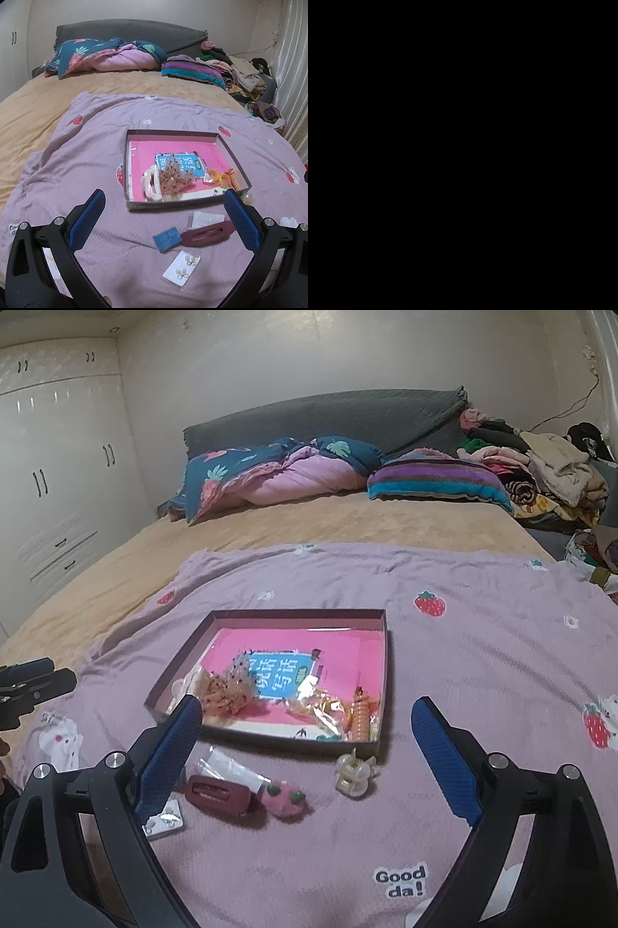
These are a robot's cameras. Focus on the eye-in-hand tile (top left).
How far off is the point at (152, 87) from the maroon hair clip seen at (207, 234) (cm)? 81.5 cm.
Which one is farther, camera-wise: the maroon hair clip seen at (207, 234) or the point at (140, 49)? The point at (140, 49).
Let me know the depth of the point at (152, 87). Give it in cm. 81.7 cm.
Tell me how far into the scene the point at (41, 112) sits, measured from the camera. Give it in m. 0.517 m.
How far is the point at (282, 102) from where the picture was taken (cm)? 125.8 cm.
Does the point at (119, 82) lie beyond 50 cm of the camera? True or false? True.
